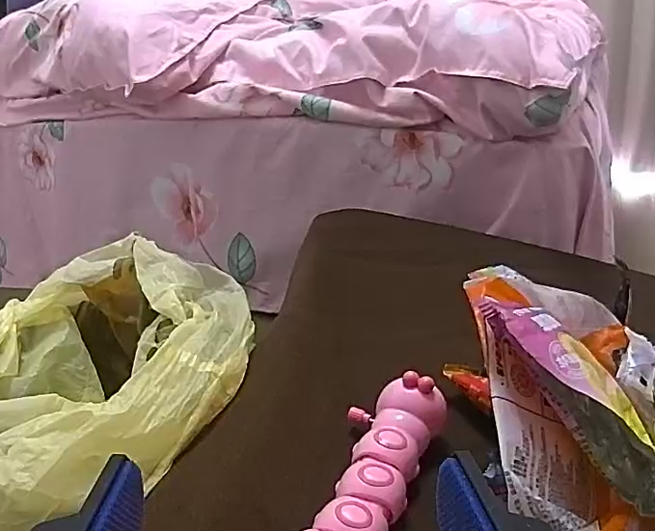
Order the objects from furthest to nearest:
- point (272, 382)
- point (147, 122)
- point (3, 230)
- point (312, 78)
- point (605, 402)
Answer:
point (3, 230) → point (147, 122) → point (312, 78) → point (272, 382) → point (605, 402)

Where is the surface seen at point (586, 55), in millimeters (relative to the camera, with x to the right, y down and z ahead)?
(369, -303, 758)

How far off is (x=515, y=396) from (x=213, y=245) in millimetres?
597

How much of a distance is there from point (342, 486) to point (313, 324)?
0.16 metres

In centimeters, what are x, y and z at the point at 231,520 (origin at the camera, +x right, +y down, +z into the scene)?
(-4.4, 11.9, 25.9)

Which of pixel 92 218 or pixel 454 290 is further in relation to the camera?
pixel 92 218

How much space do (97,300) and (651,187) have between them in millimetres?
2169

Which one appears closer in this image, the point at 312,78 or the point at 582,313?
the point at 582,313

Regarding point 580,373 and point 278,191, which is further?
point 278,191

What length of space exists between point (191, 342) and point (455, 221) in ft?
1.20

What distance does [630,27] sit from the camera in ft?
6.25

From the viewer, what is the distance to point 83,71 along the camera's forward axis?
0.71 m

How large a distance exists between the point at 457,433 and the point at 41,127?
79.0cm

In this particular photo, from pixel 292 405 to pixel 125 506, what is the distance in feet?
0.77

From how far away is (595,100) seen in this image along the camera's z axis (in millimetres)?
744

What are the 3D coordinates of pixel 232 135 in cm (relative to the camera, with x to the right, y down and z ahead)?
(-11.1, -15.6, 69.5)

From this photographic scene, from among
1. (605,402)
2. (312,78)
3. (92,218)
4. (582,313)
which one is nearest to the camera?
(605,402)

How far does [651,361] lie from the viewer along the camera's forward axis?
0.866 feet

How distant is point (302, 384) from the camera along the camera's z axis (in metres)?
0.35

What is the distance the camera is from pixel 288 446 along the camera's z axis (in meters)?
0.30

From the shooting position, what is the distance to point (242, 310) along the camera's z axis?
0.39m

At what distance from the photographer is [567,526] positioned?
196 mm

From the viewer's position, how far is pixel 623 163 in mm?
2124
